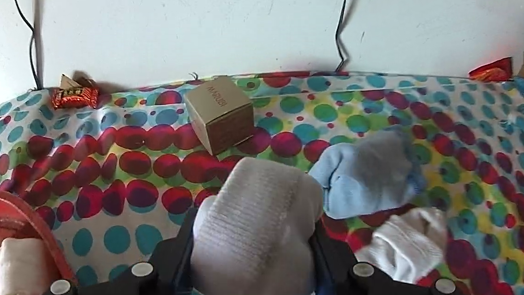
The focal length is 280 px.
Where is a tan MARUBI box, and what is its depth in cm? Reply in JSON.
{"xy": [222, 113], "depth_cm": 22.1}
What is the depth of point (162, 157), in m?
0.252
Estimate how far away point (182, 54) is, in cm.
29.6
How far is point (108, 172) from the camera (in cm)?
23.9
